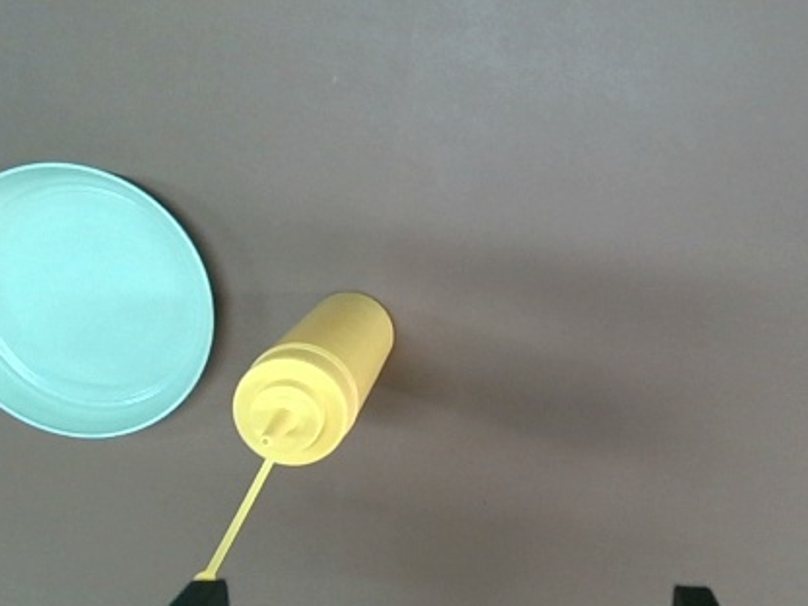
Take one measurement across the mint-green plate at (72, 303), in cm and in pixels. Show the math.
Real size ≈ 20.0 cm
Opposite edges: (71, 166), (71, 436)
Size in pixels = 436 - 166 = 270 px
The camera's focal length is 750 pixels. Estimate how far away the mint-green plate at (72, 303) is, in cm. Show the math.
Distance from the camera = focal length · real size / size in pixels = 750 · 20.0 / 270 = 55.6 cm
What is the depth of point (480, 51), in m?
0.51
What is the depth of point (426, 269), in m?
0.55
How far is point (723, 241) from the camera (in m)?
0.54
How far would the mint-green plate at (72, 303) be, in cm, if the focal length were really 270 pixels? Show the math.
Distance from the camera = focal length · real size / size in pixels = 270 · 20.0 / 270 = 20.0 cm
